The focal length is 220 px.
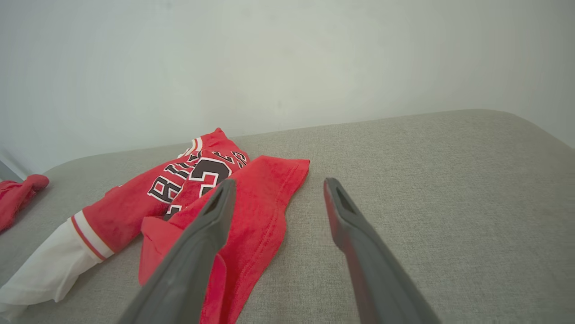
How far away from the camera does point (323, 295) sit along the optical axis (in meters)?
0.175

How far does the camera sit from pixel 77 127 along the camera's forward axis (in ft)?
2.118

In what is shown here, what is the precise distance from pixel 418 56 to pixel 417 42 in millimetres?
26

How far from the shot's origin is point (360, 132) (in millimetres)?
361

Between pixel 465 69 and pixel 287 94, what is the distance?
38.2 cm

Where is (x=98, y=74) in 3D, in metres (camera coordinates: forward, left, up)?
(0.536, 0.470, 0.213)

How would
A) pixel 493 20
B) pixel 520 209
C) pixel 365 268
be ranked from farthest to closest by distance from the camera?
1. pixel 493 20
2. pixel 520 209
3. pixel 365 268

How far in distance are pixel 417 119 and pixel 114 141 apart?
2.628 ft

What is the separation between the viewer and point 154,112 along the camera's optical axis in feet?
1.923

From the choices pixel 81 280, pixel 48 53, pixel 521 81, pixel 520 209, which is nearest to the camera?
pixel 520 209

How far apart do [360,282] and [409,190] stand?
205mm

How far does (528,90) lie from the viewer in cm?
45.4

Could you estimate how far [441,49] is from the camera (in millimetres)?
432

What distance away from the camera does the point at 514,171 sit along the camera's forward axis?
239 mm

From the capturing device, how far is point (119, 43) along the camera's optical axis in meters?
0.487

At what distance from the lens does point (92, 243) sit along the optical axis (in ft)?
0.709

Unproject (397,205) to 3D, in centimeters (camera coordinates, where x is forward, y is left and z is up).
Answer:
(22.7, -11.5, -4.8)

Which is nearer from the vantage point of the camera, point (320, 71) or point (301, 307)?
point (301, 307)

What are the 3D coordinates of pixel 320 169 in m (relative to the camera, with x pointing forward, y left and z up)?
(0.294, -0.046, -0.014)

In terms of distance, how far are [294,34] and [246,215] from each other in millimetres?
395

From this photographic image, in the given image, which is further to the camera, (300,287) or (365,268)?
(300,287)

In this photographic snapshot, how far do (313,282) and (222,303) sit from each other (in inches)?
2.95

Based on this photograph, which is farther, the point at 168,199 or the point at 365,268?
the point at 168,199
